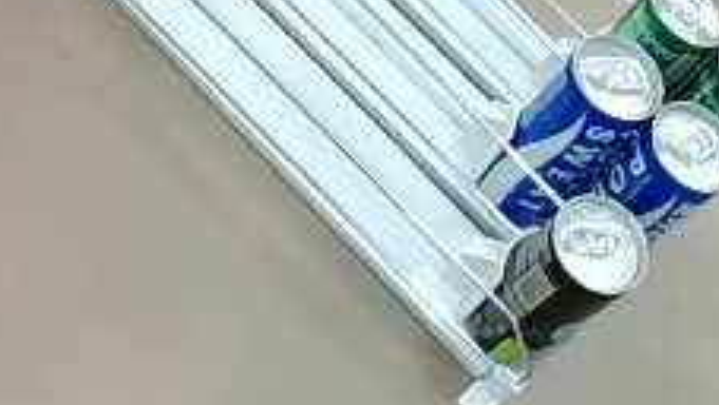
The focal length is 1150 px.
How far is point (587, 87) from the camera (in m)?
0.554
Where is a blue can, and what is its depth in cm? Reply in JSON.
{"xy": [603, 99], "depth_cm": 55.1}
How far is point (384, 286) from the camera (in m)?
0.640
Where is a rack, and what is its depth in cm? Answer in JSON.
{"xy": [369, 55], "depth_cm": 69.6}
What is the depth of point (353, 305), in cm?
63.1
